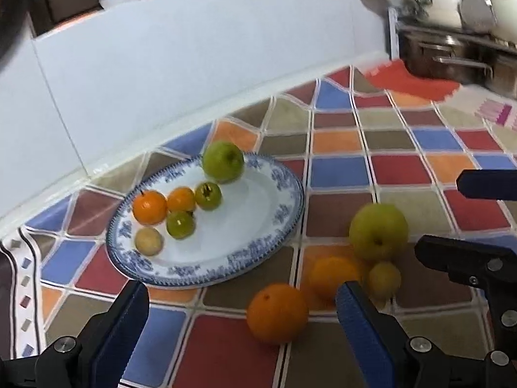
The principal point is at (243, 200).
Give the 3D coordinates of the green apple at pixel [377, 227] relative to the camera origin, in centimetres, with the axis convention x right, y down, z forward. -> (9.9, 1.6, 20.4)
